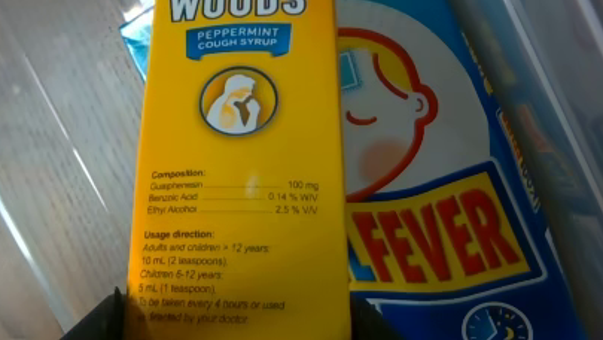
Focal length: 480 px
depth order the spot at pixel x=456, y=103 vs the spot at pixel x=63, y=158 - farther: the spot at pixel x=63, y=158
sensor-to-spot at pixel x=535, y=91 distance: 0.180 meters
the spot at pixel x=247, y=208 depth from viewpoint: 0.088 meters
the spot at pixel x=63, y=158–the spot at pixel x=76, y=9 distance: 0.070 meters
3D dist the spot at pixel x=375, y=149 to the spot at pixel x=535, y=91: 0.064 meters
